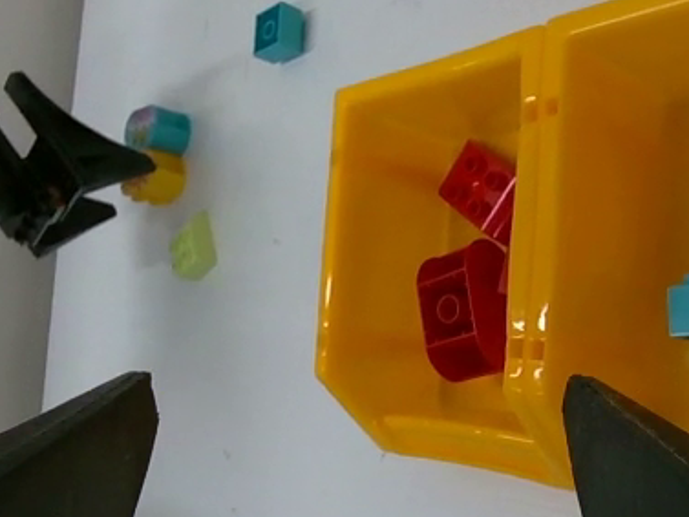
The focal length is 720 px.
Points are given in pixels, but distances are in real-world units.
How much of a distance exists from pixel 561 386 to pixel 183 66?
513mm

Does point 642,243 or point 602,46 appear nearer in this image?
point 602,46

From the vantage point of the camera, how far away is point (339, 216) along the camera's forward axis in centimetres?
34.4

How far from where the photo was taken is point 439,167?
38.5 centimetres

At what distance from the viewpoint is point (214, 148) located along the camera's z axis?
59.5 cm

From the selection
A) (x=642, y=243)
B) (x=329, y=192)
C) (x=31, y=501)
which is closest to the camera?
(x=31, y=501)

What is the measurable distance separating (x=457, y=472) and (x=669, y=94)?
0.21 meters

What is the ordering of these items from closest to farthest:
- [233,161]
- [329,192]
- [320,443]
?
[329,192], [320,443], [233,161]

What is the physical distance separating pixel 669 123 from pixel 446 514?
0.22 m

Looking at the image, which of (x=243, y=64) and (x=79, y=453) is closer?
(x=79, y=453)

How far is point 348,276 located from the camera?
1.130 ft

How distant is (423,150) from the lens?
0.38m

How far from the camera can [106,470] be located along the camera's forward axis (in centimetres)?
12.5

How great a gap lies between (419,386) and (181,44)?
43.6cm

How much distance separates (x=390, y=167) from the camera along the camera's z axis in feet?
1.19

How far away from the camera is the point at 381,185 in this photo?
0.36 m

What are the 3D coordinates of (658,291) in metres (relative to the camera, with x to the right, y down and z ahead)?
(0.130, 0.014, 0.288)

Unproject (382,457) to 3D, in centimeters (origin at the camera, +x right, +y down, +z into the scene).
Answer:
(2.2, 11.5, 40.7)

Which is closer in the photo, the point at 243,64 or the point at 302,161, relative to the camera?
the point at 302,161

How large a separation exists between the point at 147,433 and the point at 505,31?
0.31 metres

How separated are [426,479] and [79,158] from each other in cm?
35.3

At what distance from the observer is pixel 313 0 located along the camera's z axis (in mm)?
517

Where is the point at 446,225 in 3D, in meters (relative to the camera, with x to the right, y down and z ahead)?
(0.056, -0.017, 0.387)
